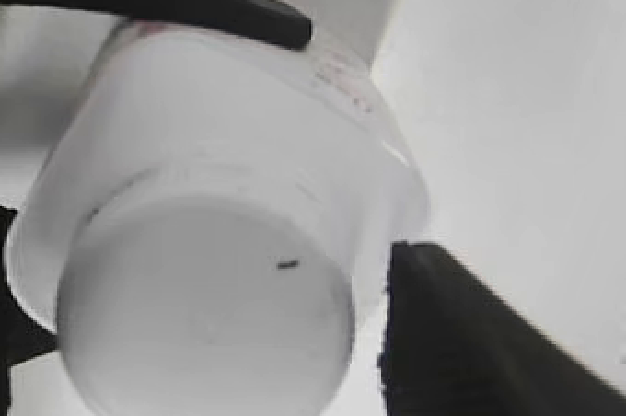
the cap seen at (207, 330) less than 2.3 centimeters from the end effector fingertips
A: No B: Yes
B
